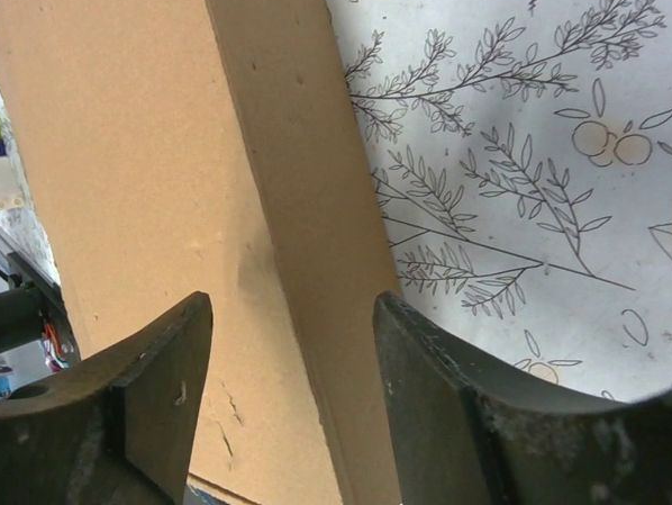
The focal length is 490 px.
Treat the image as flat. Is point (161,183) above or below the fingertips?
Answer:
In the image, point (161,183) is above the fingertips.
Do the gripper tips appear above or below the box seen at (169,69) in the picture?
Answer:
In the picture, the gripper tips are below the box seen at (169,69).
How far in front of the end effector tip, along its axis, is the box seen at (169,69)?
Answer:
Around 2.4 in forward.
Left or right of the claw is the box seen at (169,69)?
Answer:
Pretty sure it's left.
